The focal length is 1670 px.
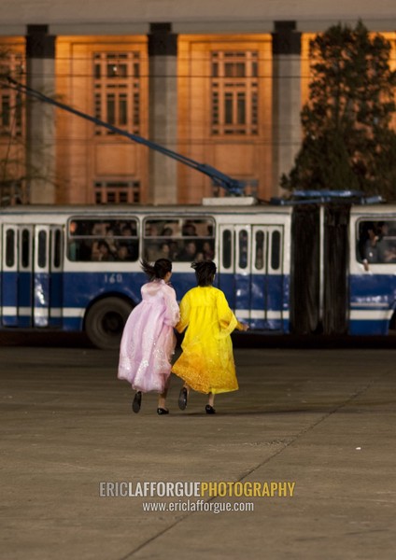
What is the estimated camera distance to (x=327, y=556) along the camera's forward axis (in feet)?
26.1

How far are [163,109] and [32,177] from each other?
541 inches

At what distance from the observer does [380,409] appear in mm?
16359

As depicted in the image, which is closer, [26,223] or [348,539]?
[348,539]

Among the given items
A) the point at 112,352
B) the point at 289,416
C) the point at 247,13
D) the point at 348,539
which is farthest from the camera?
the point at 247,13

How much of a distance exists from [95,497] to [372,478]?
1942 millimetres

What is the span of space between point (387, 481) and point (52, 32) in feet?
167

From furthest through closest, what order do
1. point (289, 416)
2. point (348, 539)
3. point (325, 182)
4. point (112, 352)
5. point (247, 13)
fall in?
1. point (247, 13)
2. point (325, 182)
3. point (112, 352)
4. point (289, 416)
5. point (348, 539)

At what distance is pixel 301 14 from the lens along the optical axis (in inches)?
2307

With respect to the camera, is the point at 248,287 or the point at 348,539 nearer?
the point at 348,539

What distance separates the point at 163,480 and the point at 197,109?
1968 inches

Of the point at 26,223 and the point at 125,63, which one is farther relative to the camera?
the point at 125,63

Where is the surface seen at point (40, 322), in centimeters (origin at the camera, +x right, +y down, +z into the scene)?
(-286, 77, 3041)

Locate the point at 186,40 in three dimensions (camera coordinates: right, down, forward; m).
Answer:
(-0.43, -8.75, 61.09)

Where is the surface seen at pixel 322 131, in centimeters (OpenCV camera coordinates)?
(320, -383, 4300)

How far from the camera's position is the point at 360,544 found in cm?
829

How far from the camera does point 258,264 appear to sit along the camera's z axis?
30000 millimetres

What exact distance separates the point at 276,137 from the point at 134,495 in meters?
49.4

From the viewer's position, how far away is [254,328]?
29.8m

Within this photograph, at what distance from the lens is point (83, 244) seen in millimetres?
30797

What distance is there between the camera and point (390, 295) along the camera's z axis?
96.6 ft

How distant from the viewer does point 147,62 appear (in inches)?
2375

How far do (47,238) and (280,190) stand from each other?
92.6 feet
